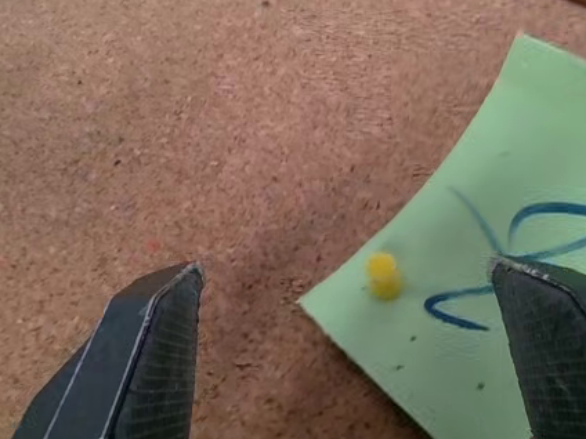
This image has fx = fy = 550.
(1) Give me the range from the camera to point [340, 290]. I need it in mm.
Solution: 121 millimetres
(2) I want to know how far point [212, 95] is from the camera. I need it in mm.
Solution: 167 millimetres
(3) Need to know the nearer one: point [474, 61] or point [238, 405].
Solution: point [238, 405]
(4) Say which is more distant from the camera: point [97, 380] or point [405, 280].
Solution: point [405, 280]
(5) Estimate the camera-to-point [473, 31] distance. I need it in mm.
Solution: 165 millimetres
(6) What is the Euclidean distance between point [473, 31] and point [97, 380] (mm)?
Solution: 148 millimetres
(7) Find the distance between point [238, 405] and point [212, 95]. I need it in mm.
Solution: 96 millimetres
